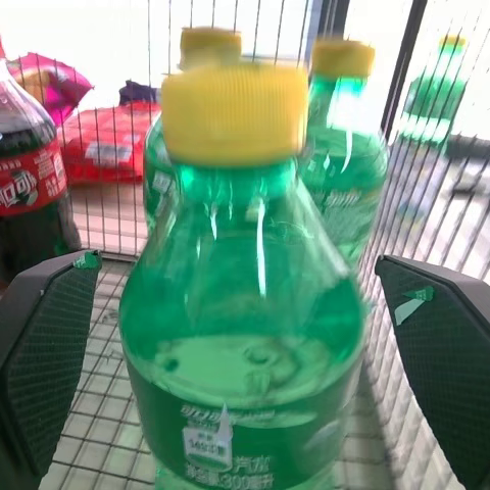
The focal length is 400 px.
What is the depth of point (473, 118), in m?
0.155
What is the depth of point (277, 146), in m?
0.074
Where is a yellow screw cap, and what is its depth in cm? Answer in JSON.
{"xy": [232, 114], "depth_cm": 6.9}
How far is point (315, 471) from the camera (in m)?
0.102
